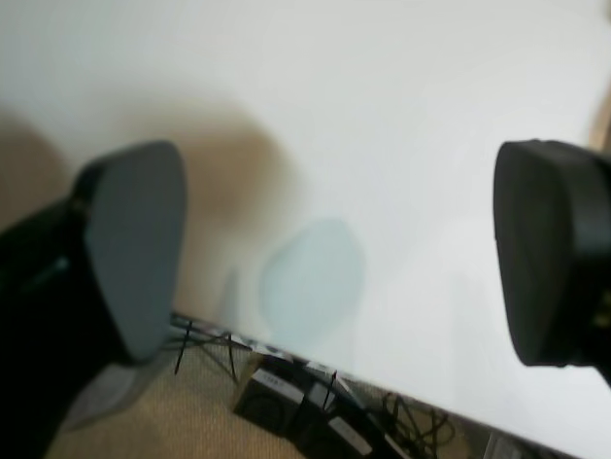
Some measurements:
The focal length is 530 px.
Query: What is the depth value of the surface at (401,350)?
Result: 6.9 in
Query: What is the depth value of the surface at (172,18)?
Result: 7.4 in
Query: What is the depth value of the surface at (351,30)?
Result: 7.2 in
Query: What is the depth value of the surface at (238,275)?
Result: 7.1 in
Query: What is the depth value of the surface at (115,409)?
Result: 37.2 in
Query: What is the depth value of the surface at (427,297)?
Result: 6.9 in
Query: For this image, is the surface at (204,401) less than 50 in away from the camera? True or false?
Result: True
